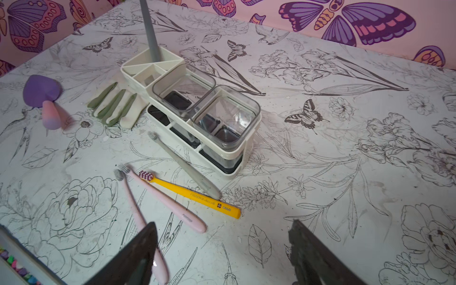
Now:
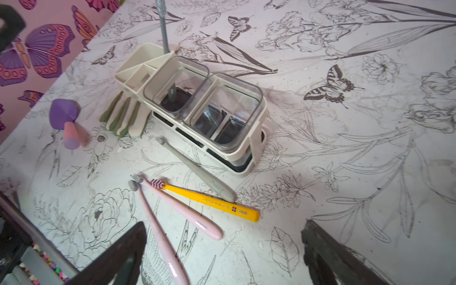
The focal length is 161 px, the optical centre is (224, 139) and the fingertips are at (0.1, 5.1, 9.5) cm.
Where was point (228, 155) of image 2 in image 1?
[227, 153]
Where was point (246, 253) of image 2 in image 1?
[225, 246]
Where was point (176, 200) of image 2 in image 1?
[163, 193]
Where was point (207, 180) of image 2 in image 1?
[196, 178]
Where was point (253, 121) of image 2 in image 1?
[250, 128]
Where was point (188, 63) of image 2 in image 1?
[195, 71]
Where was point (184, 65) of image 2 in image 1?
[191, 72]
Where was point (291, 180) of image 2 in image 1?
[270, 185]
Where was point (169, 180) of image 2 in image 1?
[157, 174]
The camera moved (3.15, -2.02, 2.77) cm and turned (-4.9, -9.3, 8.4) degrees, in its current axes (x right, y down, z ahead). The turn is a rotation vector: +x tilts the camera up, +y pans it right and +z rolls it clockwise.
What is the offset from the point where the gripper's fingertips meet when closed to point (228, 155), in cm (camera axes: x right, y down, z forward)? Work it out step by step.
Match in image 1: (227, 153)
Lens distortion: small
With the camera's turn undone = (227, 153) rotated by (4.9, 9.3, -8.4) degrees = (254, 137)
Disparity in x = 254 − 228 = 26 px
Pixels from centre = 254 − 224 = 30 px
Depth = (focal length × move right − pixels from centre × move ahead) ÷ disparity = (161 × 3.15 − 30 × 2.77) ÷ 26 = (507.15 − 83.1) ÷ 26 = 424.05 ÷ 26 = 16.3 cm
Right of the camera = (x − centre x) × depth ÷ focal length = (228 − 224) × 16.3 ÷ 161 = 0.4 cm
Down from the camera = (y − centre y) × depth ÷ focal length = (155 − 139) × 16.3 ÷ 161 = 1.6 cm
From the fingertips = (right, down, depth) − fingertips = (0.4, 1.6, 16.3) − (0.1, 5.1, 9.5) = (0.3, -3.5, 6.8) cm
Between the fingers? no
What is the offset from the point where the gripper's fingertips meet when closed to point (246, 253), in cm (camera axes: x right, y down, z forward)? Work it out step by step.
Match in image 1: (225, 246)
Lens distortion: small
With the camera's turn undone = (225, 246) rotated by (4.9, 9.3, -8.4) degrees = (265, 226)
Disparity in y = 226 − 253 = -27 px
Pixels from centre = 226 − 139 = 87 px
Depth = (focal length × move down − pixels from centre × move ahead) ÷ disparity = (161 × (-2.02) − 87 × 2.77) ÷ (-27) = (-325.22 − 240.99) ÷ (-27) = -566.21 ÷ (-27) = 21.0 cm
Right of the camera ≈ 2.9 cm
Down from the camera ≈ 13.9 cm
From the fingertips = (right, down, depth) − fingertips = (2.9, 13.9, 21.0) − (0.1, 5.1, 9.5) = (2.8, 8.8, 11.5) cm
Between the fingers? no
